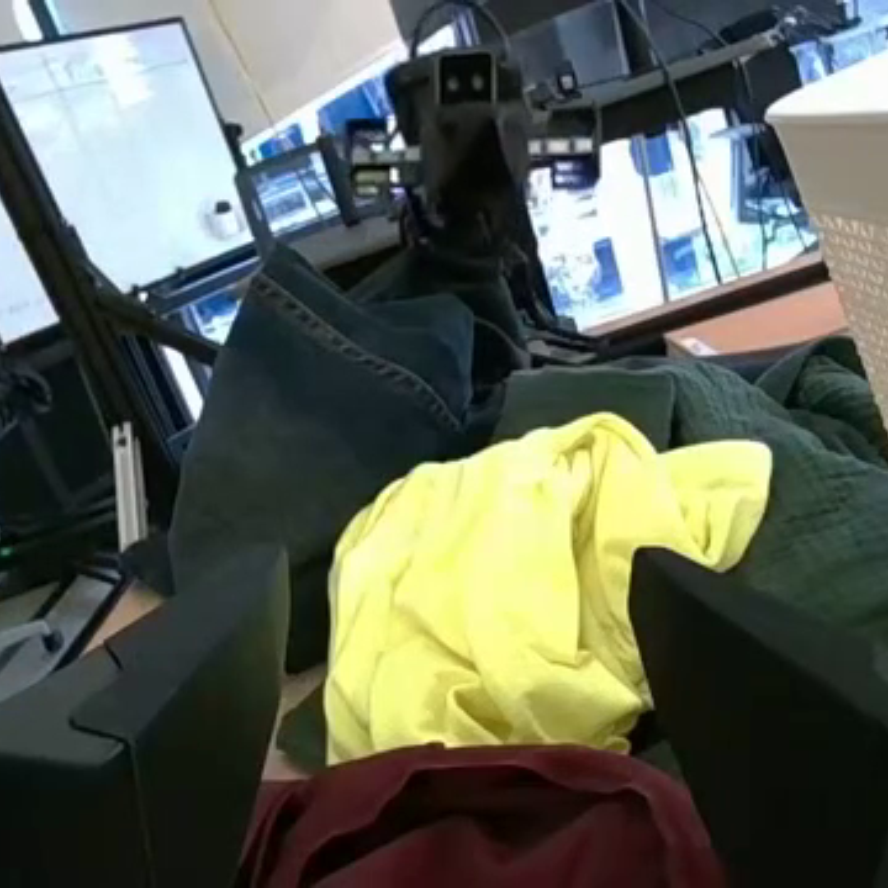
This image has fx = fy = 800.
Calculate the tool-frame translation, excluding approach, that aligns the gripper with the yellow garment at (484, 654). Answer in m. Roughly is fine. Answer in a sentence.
In the gripper's own frame, pointing the fingers straight at the yellow garment at (484, 654) calls for a shift of 0.02 m to the right and 0.11 m down.

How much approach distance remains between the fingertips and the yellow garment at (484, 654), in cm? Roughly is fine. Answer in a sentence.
The gripper's remaining advance to be level with the yellow garment at (484, 654) is 14 cm.

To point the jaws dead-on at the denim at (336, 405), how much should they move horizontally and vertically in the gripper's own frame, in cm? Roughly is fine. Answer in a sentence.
To line the gripper up with the denim at (336, 405) in its own frame, it should move 5 cm to the left and 9 cm down.

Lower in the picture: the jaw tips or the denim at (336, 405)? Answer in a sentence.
In the picture, the jaw tips appear lower than the denim at (336, 405).

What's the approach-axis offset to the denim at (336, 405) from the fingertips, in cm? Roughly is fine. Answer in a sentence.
Counting only the direction the gripper points, the denim at (336, 405) is ahead of the jaw tips by 38 cm.

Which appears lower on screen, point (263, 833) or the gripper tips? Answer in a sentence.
Point (263, 833) is lower in the picture.

